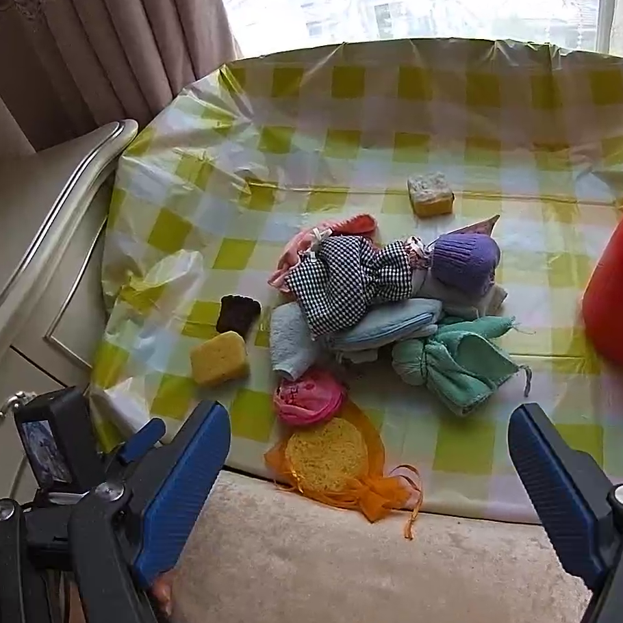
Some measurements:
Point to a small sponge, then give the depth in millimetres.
(x=430, y=192), 549 millimeters
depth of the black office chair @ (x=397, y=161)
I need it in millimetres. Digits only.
No black office chair in this image.
